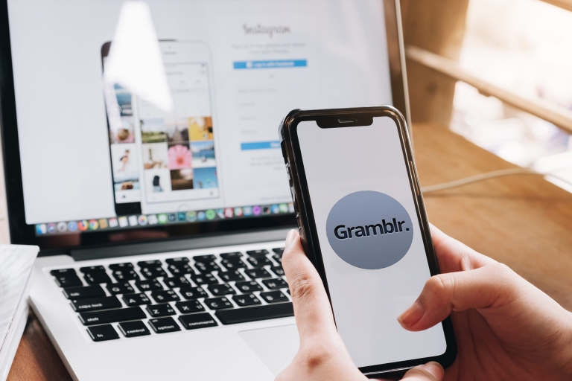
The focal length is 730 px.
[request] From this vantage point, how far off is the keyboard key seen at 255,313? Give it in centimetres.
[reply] approx. 45.8 cm
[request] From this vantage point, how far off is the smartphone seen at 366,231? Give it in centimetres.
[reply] approx. 41.3 cm
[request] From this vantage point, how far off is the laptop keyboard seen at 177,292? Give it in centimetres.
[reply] approx. 47.3 cm
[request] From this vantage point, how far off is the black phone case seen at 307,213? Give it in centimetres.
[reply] approx. 41.0 cm
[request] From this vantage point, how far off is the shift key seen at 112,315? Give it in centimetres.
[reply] approx. 44.3 cm
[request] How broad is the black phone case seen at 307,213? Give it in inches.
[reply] approx. 2.9 in
